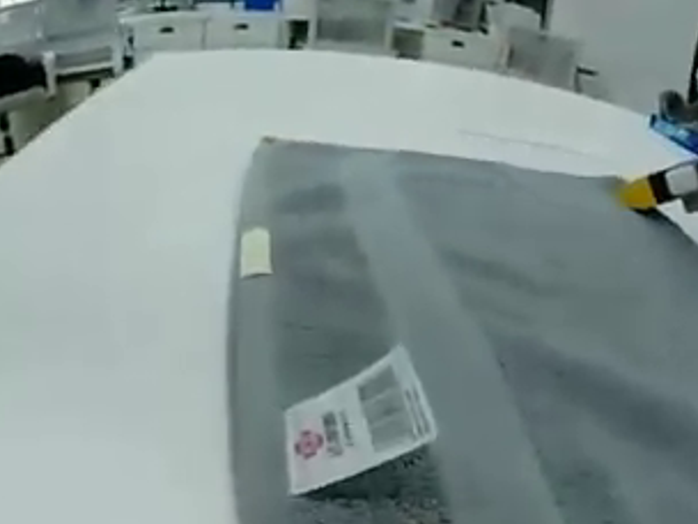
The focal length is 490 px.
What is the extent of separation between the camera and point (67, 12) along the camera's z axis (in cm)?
209.8

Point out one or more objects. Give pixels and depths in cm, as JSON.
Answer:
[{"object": "grey towel", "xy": [556, 368], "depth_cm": 18.3}, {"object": "white barcode label", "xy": [361, 419], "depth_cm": 14.3}]

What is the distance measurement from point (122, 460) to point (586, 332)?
20.2 cm

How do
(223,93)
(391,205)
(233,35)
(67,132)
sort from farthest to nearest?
(233,35)
(223,93)
(67,132)
(391,205)

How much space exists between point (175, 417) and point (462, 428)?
99 millimetres

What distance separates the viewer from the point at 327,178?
33.0 centimetres

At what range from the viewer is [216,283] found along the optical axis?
22.5 cm

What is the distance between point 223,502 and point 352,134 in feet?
1.246

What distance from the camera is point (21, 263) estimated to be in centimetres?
22.7

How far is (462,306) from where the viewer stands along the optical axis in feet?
0.699

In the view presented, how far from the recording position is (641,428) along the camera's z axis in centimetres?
15.9

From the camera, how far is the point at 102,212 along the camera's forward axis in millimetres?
282

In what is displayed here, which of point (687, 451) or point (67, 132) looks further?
point (67, 132)

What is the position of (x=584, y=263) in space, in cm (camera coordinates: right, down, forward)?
(14.1, -0.4, 26.8)

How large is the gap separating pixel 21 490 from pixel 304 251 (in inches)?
6.63

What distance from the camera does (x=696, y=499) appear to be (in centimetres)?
13.1

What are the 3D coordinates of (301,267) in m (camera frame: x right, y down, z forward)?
(-0.022, 0.003, 0.230)

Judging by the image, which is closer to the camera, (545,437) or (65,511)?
(65,511)
